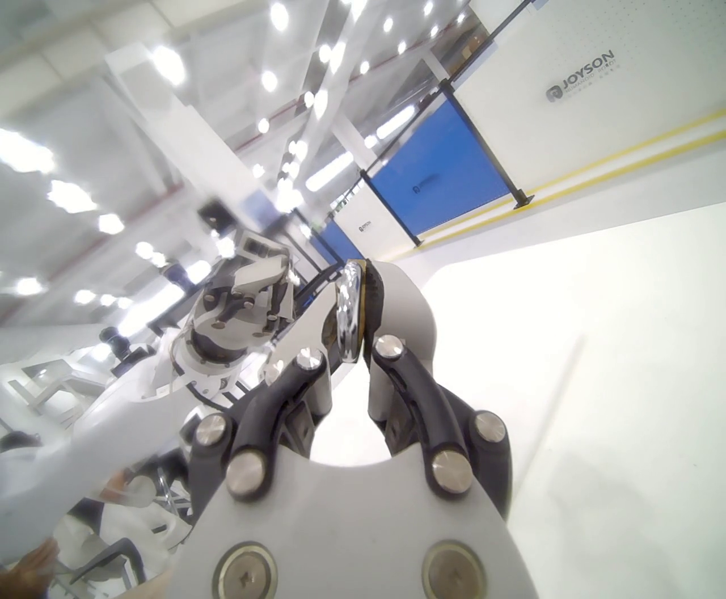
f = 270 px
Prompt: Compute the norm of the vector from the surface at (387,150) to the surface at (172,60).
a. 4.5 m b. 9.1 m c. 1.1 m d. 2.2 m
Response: d

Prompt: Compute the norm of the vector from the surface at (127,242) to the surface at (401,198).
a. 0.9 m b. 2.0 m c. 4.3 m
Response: c

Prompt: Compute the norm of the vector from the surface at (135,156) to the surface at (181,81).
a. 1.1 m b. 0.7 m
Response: a

